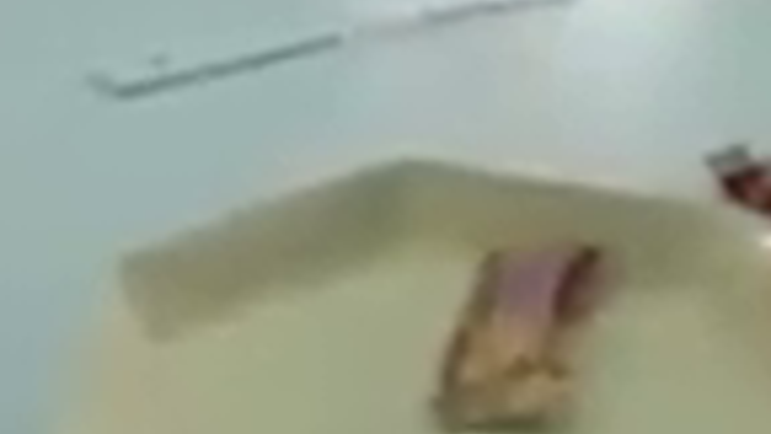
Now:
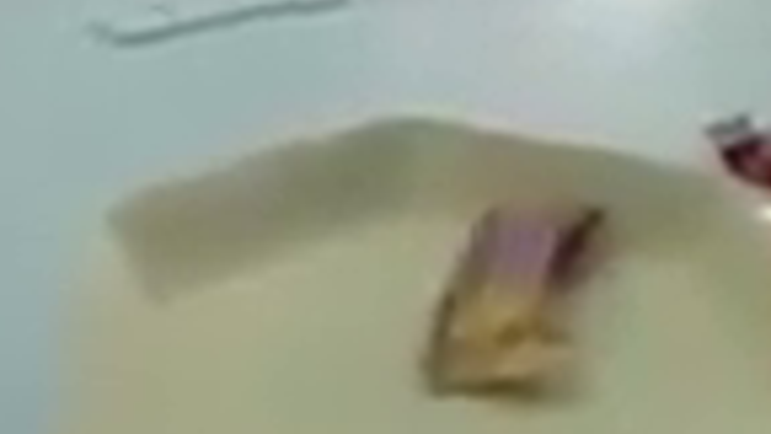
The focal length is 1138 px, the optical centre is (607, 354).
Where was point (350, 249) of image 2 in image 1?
[355, 290]
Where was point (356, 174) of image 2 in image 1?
[356, 216]
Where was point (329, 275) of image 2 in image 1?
[333, 319]
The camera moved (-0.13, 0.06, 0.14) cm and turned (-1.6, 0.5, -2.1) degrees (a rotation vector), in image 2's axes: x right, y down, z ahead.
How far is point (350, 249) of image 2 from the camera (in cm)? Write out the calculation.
Same point in image 1: (355, 290)
Lens distortion: small
Without the rotation = (355, 290) rotated by (1.6, -0.5, 2.1) degrees = (347, 248)
Disparity in x = 347 - 350 = -3 px, too small to triangulate
Depth by eye ≈ 35.8 cm
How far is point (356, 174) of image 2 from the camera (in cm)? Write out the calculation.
Same point in image 1: (356, 216)
Lens distortion: small
Without the rotation = (356, 216) rotated by (1.6, -0.5, 2.1) degrees = (350, 174)
Disparity in x = 350 - 356 = -6 px, too small to triangulate
Depth by eye ≈ 36.8 cm
